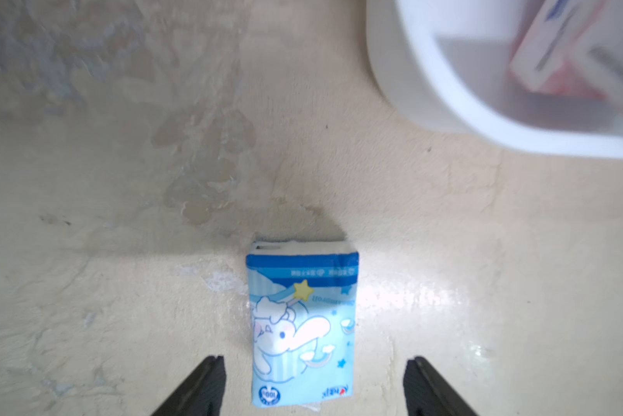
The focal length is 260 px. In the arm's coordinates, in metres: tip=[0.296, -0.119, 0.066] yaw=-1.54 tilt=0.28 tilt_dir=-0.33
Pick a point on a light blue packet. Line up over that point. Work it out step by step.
Light blue packet: at (303, 327)
Where the gripper would land: (312, 331)
Offset right in the image ≈ -0.005 m
Offset up in the image ≈ 0.002 m
Image right, in the arm's axes = (cos(yaw), sin(yaw)) = (cos(-1.54), sin(-1.54)) = (0.031, -1.000)
Image up, in the arm's axes = (-sin(yaw), cos(yaw)) = (1.000, 0.031)
Move = offset right × image right + offset up × image up = -0.005 × (0.031, -1.000) + 0.002 × (1.000, 0.031) = (0.002, 0.005) m
Goal = tip + move = (0.296, -0.119) + (0.002, 0.005) = (0.298, -0.114) m
Length of the move = √(0.002² + 0.005²) = 0.005 m
Lined up before moving (within 0.02 m)? 0.005 < 0.02, so yes
